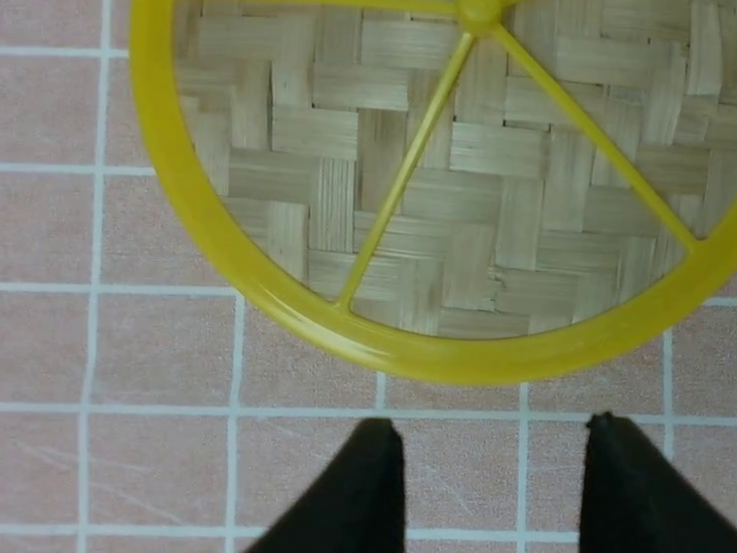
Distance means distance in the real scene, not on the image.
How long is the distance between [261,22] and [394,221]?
73 millimetres

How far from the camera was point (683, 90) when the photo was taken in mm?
263

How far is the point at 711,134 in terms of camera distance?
26.6cm

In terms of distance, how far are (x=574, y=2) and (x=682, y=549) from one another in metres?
0.214

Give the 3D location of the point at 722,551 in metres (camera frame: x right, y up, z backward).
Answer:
(0.032, -0.025, -0.080)

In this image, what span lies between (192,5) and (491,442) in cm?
16.7

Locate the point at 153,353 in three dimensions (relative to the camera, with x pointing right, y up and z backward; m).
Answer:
(-0.069, -0.025, -0.303)

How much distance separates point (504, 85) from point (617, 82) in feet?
0.112

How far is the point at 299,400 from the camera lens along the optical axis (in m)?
0.298

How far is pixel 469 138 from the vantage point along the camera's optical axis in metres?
0.266

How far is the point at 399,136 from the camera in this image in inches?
10.59

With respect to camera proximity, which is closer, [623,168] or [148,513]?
[623,168]

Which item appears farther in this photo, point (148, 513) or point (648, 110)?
point (148, 513)

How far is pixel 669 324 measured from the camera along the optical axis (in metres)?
0.269

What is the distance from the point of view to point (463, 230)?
27.0 centimetres

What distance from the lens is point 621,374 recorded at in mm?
287
